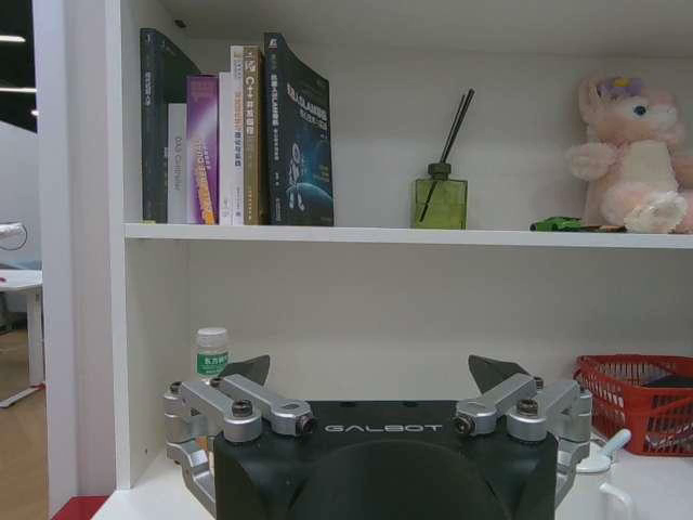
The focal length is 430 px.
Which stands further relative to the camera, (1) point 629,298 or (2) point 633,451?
(1) point 629,298

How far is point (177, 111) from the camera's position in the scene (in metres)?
0.584

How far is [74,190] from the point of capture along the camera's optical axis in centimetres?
74.7

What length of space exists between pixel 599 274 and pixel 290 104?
0.633 meters

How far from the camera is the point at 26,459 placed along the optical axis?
1.983 m

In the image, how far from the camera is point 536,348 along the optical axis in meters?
0.801

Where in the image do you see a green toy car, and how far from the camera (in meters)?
[557, 225], 0.572 meters

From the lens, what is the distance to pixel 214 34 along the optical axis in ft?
2.316

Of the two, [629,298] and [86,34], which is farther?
[629,298]

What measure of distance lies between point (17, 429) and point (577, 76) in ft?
9.595

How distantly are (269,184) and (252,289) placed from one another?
25.5 cm

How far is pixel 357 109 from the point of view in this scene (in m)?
0.747

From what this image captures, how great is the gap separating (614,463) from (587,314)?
0.324m

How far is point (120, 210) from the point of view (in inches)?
20.33

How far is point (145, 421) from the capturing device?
0.592 metres

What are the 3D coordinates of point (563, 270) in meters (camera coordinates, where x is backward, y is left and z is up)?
(-0.791, -0.401, -0.008)

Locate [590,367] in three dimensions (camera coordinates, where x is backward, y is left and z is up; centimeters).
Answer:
(-73.0, -41.8, -17.5)

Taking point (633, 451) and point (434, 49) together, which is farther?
point (434, 49)
